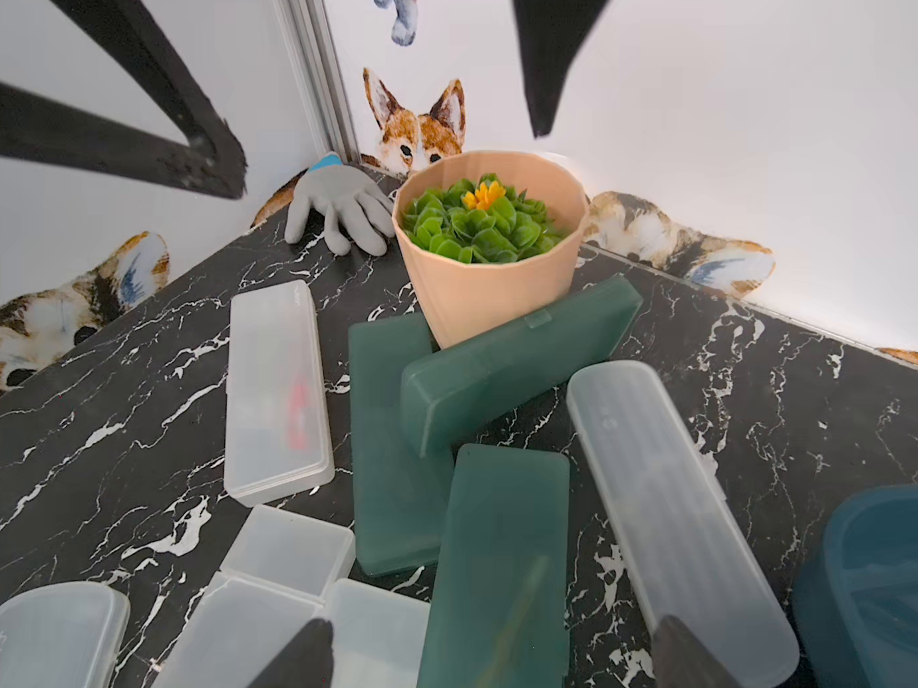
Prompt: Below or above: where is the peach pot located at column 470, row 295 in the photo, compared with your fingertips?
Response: Above.

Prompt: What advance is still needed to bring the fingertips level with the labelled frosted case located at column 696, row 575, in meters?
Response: 0.136 m.

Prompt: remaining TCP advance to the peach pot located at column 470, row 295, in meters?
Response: 0.227 m.

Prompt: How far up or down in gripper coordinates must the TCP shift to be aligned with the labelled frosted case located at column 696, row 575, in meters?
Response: 0.133 m down.

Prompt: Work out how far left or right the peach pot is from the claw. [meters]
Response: 0.018 m to the left.

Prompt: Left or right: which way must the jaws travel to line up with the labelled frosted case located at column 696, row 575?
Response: Right.

